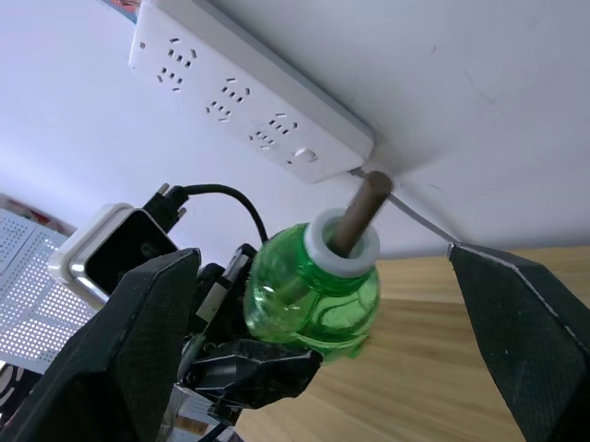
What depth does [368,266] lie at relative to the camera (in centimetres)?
10.5

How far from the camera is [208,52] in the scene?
23.0 cm

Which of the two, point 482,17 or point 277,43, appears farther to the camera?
point 277,43

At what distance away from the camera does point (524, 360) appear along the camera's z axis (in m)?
0.071

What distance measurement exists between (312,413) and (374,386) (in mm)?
111

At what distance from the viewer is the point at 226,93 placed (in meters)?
0.260

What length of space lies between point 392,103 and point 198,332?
0.197m

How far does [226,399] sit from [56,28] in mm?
369

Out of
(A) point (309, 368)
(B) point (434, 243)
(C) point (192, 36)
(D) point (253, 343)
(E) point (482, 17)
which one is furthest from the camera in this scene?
(B) point (434, 243)

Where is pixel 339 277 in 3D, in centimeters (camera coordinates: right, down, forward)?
(1.3, 1.6, 10.5)

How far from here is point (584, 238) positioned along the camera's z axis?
0.983 feet

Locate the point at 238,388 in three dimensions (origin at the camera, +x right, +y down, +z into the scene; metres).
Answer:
(-0.021, 0.060, 0.128)

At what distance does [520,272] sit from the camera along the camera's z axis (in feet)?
0.242

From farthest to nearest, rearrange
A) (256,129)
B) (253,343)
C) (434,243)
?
(434,243), (256,129), (253,343)

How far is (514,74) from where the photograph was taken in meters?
0.198

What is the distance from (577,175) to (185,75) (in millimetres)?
286

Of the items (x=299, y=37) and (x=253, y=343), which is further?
(x=299, y=37)

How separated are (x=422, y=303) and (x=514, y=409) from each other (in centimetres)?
32.5

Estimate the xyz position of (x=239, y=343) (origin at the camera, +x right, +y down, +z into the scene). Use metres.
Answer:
(-0.022, 0.046, 0.135)

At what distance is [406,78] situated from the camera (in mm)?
228

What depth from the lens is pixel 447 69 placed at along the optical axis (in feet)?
0.693

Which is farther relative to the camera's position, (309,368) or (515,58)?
(515,58)
